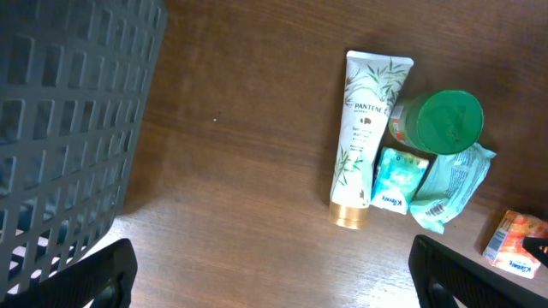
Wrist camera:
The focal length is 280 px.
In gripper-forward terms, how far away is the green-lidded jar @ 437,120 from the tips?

19.1 centimeters or so.

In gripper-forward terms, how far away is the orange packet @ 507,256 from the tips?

19.1 centimeters or so.

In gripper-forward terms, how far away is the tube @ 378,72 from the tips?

26.5 centimeters or so.

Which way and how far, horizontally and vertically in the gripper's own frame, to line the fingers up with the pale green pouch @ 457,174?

It's 21.8 centimeters to the right and 9.4 centimeters down.

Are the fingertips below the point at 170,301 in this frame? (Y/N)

N.

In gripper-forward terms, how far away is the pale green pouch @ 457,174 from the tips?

21.6 centimeters or so.

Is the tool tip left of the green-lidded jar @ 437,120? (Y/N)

Y

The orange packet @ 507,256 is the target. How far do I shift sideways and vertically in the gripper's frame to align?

Aligning the claw with the orange packet @ 507,256 in the gripper's own frame takes 29.9 centimeters to the right and 20.1 centimeters down.

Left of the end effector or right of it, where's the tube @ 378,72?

Hmm, right.

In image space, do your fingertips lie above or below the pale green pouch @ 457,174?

In the frame, the fingertips are below the pale green pouch @ 457,174.

